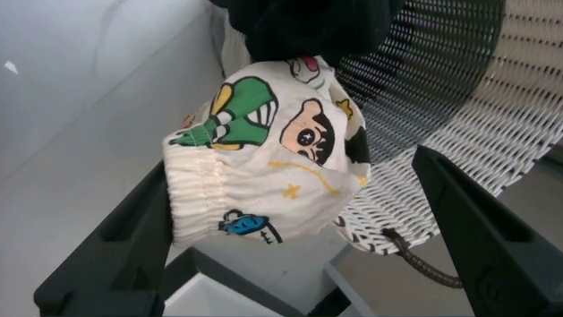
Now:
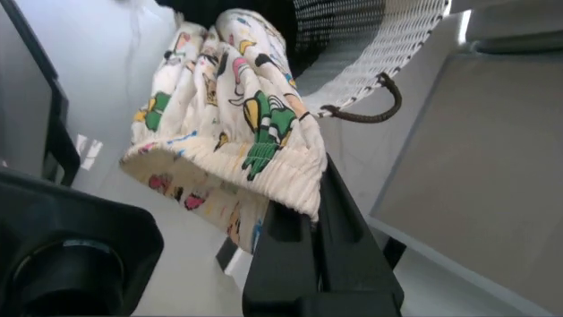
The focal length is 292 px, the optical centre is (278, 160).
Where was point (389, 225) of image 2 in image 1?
[345, 280]
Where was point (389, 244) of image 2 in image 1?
[335, 293]
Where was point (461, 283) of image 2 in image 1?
out of view
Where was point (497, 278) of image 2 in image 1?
out of view
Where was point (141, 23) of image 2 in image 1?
out of view
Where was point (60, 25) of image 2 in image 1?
out of view
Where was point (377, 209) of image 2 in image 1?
[338, 258]
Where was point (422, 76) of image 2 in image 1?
hidden
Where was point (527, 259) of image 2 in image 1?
out of view
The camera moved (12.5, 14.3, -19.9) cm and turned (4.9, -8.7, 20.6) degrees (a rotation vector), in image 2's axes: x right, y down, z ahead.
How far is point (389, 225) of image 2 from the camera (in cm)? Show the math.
Match in image 1: (345, 280)
Lens distortion: small
Corrected for the turn = (345, 280) rotated by (-4.9, 8.7, -20.6) degrees = (444, 275)
Disparity in x = 444 − 389 = 55 px
Pixels from centre = 444 − 278 = 166 px
Depth = (focal length × move right − pixels from centre × move ahead) ÷ disparity = (292 × 12.5 − 166 × (-19.9)) ÷ 55 = (3650 − (-3303.4)) ÷ 55 = 6953.4 ÷ 55 = 126.4 cm
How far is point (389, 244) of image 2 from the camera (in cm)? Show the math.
Match in image 1: (335, 293)
Lens distortion: small
Corrected for the turn = (335, 293) rotated by (-4.9, 8.7, -20.6) degrees = (439, 292)
Disparity in x = 439 − 389 = 50 px
Pixels from centre = 439 − 278 = 161 px
Depth = (focal length × move right − pixels from centre × move ahead) ÷ disparity = (292 × 12.5 − 161 × (-19.9)) ÷ 50 = (3650 − (-3203.9)) ÷ 50 = 6853.9 ÷ 50 = 137.1 cm
